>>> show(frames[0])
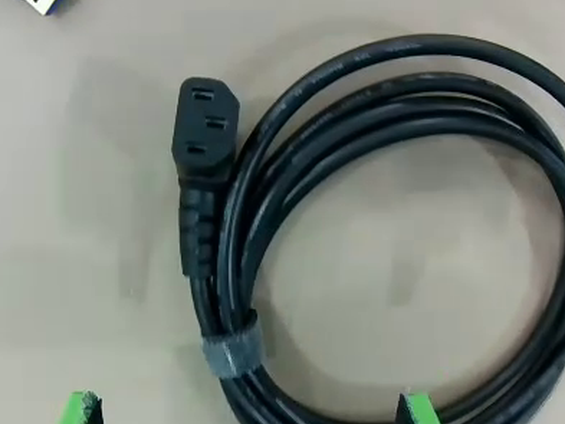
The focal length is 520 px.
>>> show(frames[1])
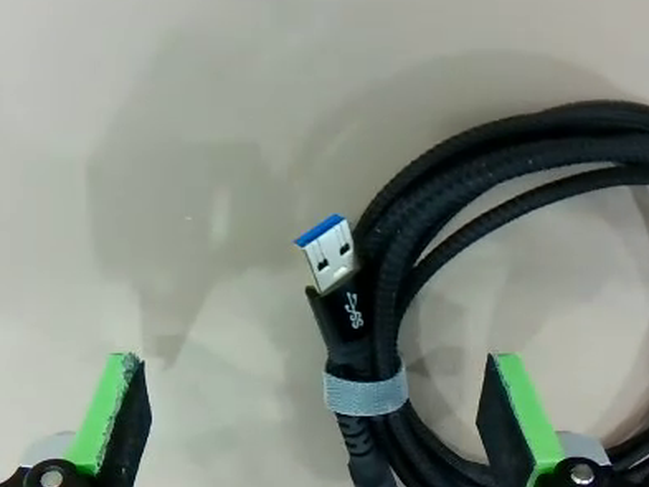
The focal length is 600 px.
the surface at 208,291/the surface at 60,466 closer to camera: The surface at 60,466
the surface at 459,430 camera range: 16.7 cm
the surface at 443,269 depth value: 14.9 cm
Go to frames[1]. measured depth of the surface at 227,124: 13.6 cm
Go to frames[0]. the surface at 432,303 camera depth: 18.0 cm
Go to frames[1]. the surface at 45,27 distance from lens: 12.7 cm
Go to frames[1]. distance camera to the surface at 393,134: 13.7 cm
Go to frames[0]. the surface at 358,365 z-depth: 18.3 cm
